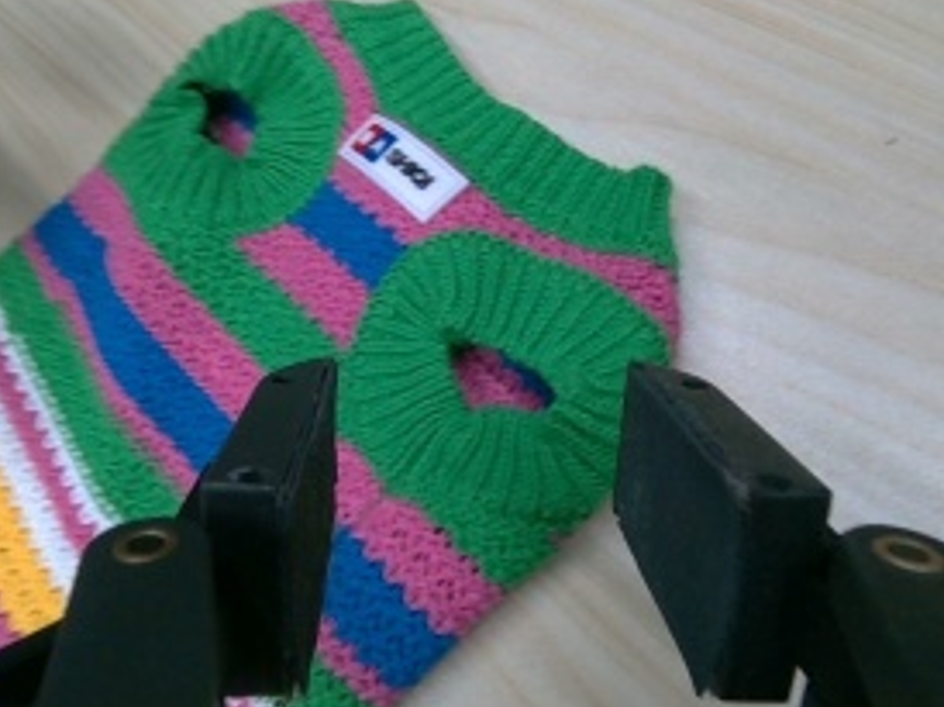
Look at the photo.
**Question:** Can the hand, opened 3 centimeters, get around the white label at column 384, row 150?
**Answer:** Yes.

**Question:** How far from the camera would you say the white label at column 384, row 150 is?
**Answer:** 17.3 centimeters.

